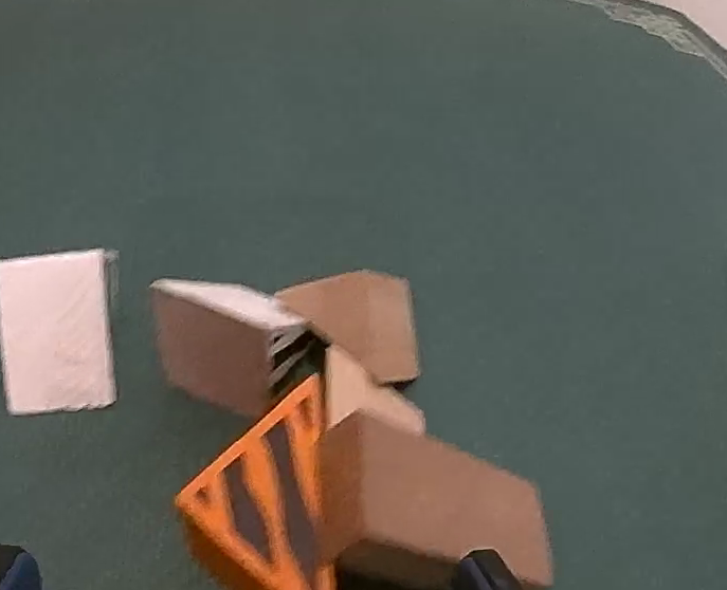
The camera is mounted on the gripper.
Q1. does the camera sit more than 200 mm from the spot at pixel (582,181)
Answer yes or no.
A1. yes

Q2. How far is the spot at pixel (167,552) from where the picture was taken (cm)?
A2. roughly 13.6 cm

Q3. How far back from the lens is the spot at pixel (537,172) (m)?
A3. roughly 0.266 m

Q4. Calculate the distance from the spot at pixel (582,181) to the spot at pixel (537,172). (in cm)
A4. roughly 2.2 cm

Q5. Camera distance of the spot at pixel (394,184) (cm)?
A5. roughly 24.4 cm

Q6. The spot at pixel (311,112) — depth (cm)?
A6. roughly 27.4 cm

